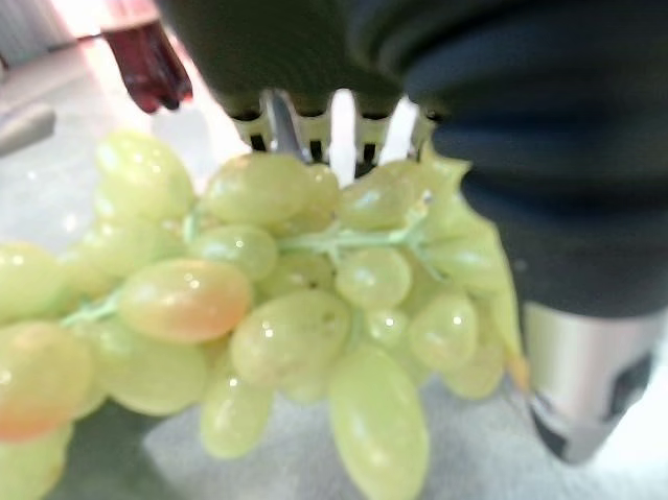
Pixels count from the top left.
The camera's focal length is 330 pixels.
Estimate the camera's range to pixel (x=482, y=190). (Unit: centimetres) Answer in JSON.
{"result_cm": 6.2}
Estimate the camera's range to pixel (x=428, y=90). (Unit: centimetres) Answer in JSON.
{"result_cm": 6.0}
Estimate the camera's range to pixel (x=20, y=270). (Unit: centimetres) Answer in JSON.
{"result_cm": 9.9}
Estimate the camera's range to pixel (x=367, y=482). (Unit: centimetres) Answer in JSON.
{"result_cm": 8.0}
